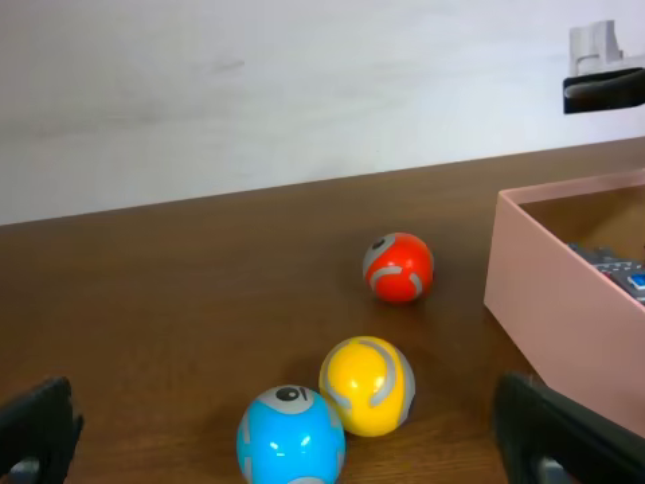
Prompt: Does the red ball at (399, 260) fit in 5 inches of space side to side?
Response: Yes.

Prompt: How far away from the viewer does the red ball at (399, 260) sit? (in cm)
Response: 34.8 centimeters.

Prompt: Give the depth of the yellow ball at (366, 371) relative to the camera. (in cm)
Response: 24.8 centimeters.

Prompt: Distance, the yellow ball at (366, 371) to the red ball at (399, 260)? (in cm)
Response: 12.5 centimeters.

